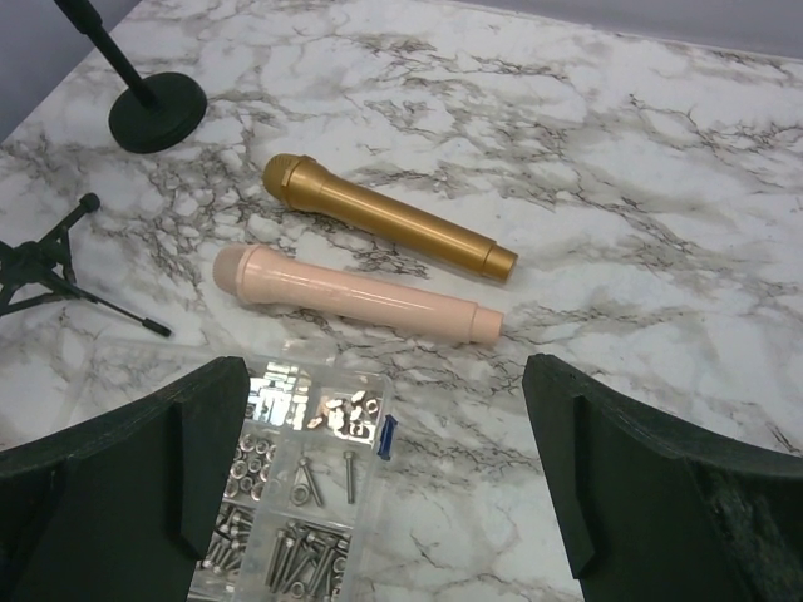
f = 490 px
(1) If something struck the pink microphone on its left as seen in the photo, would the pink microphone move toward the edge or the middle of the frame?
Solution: the middle
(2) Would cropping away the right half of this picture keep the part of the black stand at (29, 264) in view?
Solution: yes
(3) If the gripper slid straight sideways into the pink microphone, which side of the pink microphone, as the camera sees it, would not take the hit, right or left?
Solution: left
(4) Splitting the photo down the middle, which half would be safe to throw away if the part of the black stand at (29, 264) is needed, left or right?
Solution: right
